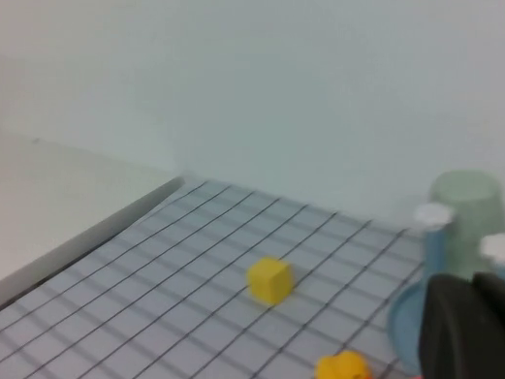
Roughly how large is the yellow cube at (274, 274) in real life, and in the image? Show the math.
Actual span ~ 4.6 cm
Edge pixels: (254, 295), (287, 262)
Apparent span = sqrt((287 - 254)**2 + (295 - 262)**2) = 47 px
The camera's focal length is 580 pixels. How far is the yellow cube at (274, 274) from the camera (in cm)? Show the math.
Distance = focal length * actual span / apparent span = 580 * 4.6 / 47 = 56.8 cm
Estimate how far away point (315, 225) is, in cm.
66.0
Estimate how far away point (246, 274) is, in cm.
60.0
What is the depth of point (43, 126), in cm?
101.9
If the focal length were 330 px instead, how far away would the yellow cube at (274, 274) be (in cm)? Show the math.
Distance = focal length * actual span / apparent span = 330 * 4.6 / 47 = 32.3 cm
